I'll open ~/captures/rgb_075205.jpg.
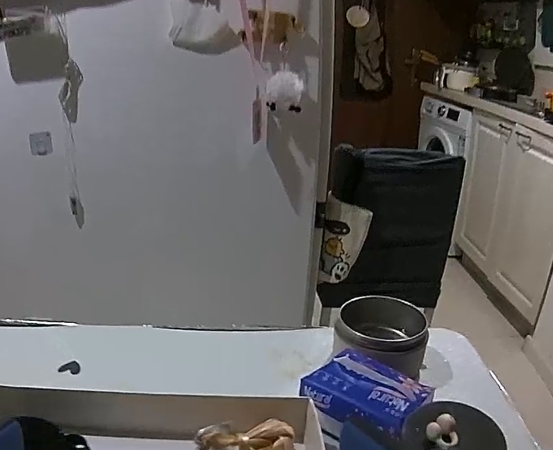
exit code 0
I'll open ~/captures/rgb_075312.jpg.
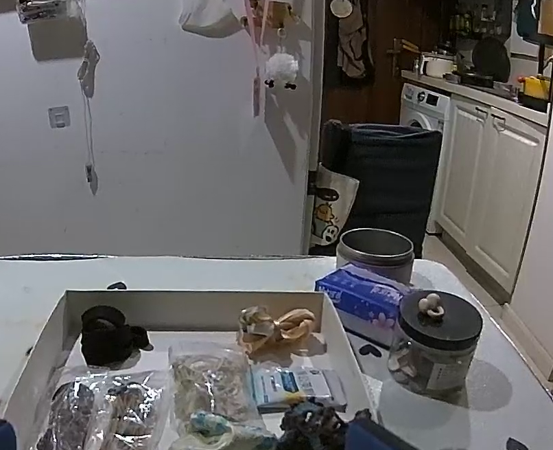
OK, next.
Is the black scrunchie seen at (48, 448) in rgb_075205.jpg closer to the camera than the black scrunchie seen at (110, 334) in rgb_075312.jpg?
yes
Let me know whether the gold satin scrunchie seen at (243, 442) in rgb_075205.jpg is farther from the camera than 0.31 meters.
yes
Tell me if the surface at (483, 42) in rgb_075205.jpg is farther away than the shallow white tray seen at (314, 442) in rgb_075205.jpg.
yes
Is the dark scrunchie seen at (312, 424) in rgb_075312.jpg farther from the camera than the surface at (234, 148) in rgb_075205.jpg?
no
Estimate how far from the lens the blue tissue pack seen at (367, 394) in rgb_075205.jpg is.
approx. 0.47 meters
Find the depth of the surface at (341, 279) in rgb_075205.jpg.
approx. 1.41 meters
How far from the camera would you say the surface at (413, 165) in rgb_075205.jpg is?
approx. 1.33 meters
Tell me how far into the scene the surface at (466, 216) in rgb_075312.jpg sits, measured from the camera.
approx. 2.63 meters
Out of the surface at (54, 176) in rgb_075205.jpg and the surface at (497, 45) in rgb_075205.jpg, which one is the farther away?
the surface at (497, 45) in rgb_075205.jpg
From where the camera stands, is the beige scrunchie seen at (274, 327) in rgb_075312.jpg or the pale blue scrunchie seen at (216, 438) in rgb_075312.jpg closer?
the pale blue scrunchie
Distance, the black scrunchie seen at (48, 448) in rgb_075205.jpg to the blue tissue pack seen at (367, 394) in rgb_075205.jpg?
approx. 0.31 meters
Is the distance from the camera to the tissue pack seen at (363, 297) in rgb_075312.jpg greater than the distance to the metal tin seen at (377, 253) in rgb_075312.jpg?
no
